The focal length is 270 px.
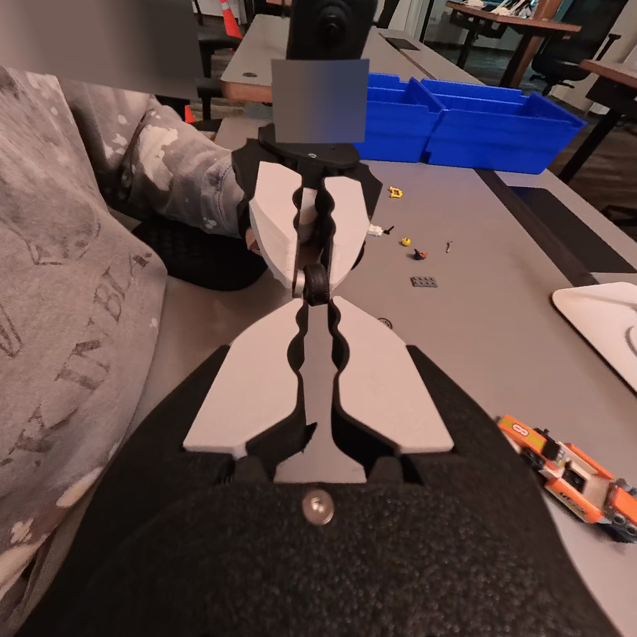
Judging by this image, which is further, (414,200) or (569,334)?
(414,200)

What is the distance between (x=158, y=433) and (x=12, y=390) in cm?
15.3

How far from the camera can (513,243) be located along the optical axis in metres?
0.431

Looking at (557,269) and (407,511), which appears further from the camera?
(557,269)

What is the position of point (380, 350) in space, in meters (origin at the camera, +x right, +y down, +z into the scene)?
(0.022, 0.011, 0.093)

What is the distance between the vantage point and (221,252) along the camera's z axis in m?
0.327

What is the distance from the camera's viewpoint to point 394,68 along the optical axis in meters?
0.874

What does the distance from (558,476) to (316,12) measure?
1.181ft

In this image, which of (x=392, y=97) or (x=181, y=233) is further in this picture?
(x=392, y=97)

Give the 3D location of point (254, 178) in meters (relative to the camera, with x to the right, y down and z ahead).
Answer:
(-0.037, -0.081, 0.154)

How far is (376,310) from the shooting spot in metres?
0.321

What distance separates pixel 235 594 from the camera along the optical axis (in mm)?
40

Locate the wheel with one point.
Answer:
(315, 281)

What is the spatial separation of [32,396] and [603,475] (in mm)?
412

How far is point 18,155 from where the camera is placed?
15.4cm

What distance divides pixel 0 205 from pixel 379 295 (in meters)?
0.316

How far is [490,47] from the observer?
4929 mm

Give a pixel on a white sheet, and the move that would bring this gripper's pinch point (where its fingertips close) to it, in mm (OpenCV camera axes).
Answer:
(603, 327), offset (353, 20, 187)

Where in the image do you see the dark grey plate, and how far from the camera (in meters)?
(424, 281), 0.352 meters

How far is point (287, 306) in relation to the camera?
0.118 m
